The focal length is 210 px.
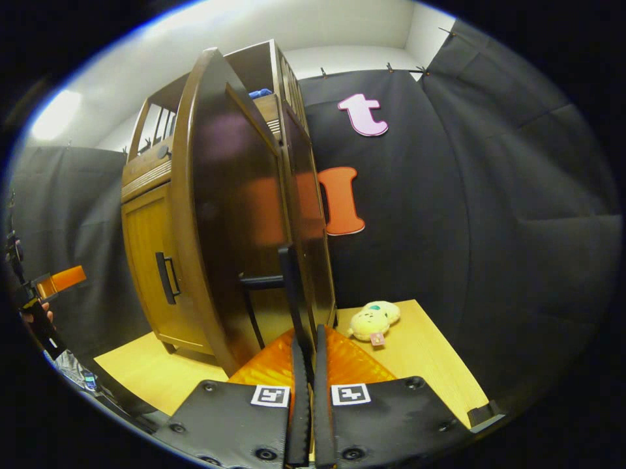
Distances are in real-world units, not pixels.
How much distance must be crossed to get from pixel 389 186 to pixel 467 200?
1.215 feet

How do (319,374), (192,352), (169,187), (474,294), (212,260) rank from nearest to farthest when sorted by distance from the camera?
(319,374) → (212,260) → (169,187) → (192,352) → (474,294)

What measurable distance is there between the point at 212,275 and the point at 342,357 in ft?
0.298

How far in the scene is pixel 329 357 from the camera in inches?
3.63

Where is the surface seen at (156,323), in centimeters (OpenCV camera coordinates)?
(-52.2, 33.3, 48.2)

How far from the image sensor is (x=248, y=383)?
66 millimetres

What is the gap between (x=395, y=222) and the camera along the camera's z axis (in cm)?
83.1

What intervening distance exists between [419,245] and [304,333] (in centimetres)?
84.9

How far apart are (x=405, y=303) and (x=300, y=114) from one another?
939 millimetres

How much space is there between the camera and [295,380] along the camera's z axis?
7.1cm

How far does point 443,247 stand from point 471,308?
1.273 feet

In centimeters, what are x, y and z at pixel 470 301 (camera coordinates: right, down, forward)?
(75.0, 35.5, 72.6)

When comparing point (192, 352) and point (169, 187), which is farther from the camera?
point (192, 352)

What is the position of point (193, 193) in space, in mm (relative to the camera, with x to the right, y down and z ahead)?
(-69, -28, 104)

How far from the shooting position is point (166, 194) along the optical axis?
1.371 feet

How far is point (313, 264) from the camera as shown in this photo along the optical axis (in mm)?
448

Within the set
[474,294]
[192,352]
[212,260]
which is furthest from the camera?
[474,294]

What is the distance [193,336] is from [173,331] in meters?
0.093

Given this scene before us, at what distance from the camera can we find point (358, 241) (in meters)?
0.870

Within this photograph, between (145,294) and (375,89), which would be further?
(375,89)

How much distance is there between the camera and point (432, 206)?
78.4cm

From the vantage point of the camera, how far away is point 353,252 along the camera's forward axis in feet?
2.883

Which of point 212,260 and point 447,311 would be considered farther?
point 447,311
